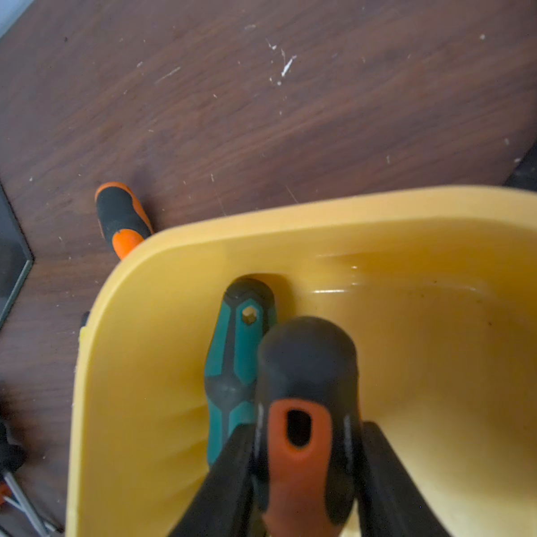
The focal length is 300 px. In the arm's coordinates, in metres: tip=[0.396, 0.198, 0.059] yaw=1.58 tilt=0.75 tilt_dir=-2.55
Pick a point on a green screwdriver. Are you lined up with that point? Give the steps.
Green screwdriver: pixel (234, 367)
Spot straight below the gripper: (309, 443)
Error right in the image ≈ -0.033 m
Error up in the image ≈ 0.018 m
Image right, in the arm's axes = (cos(yaw), sin(yaw)) = (cos(1.58), sin(1.58)) = (-0.009, 1.000)
Image up, in the arm's axes = (-sin(yaw), cos(yaw)) = (-1.000, -0.009)
Move = error right · image right + error up · image up = -0.033 · (-0.009, 1.000) + 0.018 · (-1.000, -0.009) = (-0.018, -0.033) m
New position = tip + move = (0.396, 0.198) + (-0.018, -0.033) = (0.378, 0.165) m
Distance to move = √((-0.018)² + (-0.033)²) = 0.038 m
Lined up (within 0.02 m)? 0.038 ≥ 0.02, so no
